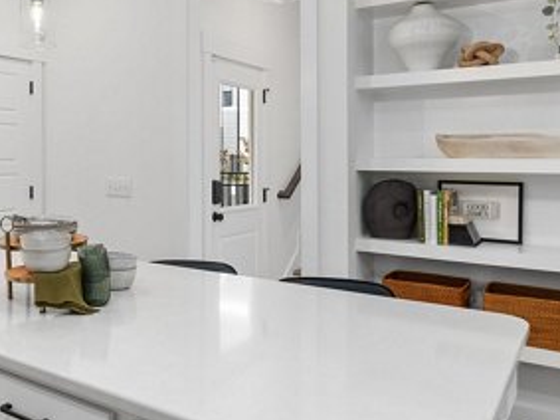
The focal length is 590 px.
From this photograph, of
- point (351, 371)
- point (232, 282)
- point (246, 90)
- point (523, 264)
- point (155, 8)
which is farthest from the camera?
point (246, 90)

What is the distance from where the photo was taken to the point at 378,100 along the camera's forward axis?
3.50 meters

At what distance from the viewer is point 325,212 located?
323cm

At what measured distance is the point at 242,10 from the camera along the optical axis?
4.32 m

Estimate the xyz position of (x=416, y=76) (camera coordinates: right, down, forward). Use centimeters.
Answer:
(65, -67, 311)

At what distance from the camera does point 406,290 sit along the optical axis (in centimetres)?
314

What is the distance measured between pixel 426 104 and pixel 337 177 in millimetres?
661

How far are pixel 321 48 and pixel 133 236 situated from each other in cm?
169

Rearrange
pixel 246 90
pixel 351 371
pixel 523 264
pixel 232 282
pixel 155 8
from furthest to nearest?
pixel 246 90 > pixel 155 8 > pixel 523 264 > pixel 232 282 > pixel 351 371

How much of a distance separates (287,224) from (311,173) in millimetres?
2098

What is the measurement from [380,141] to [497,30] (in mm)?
791

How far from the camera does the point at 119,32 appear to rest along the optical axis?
3773 mm

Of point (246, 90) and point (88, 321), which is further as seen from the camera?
point (246, 90)

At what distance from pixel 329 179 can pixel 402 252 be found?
510 millimetres

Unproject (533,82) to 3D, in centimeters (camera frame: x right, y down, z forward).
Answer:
(119, -63, 315)

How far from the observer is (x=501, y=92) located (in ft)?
10.6

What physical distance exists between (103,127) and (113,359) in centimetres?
292

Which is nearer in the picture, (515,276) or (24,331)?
(24,331)

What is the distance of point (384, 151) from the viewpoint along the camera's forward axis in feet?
11.5

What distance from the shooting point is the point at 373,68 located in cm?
344

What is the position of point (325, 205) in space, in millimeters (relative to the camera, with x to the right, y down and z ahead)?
(218, -32, 3233)

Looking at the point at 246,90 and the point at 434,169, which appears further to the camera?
the point at 246,90

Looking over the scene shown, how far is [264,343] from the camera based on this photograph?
1.41 metres
